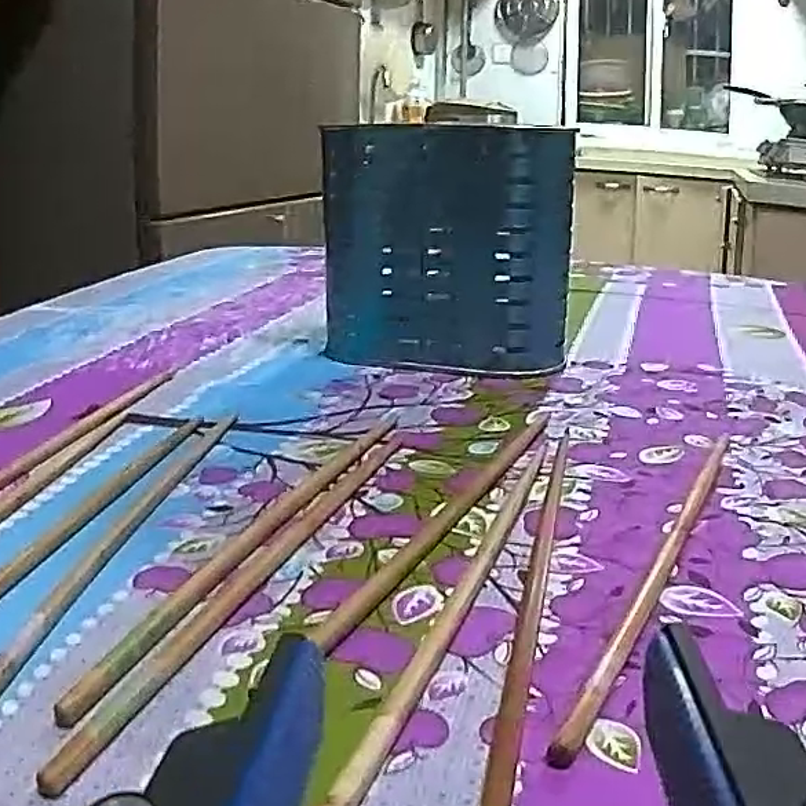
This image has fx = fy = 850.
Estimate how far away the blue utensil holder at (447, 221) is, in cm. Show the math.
Physical size ≈ 14.0 cm
Opposite edges: (327, 245), (570, 252)
Apparent size = √((570 − 327)² + (252 − 245)²) = 243 px
Distance from the camera = focal length × physical size ÷ apparent size = 850 × 14.0 ÷ 243 = 49.0 cm
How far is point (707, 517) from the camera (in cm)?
31.6
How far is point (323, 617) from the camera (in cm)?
24.7
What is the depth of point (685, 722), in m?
0.10
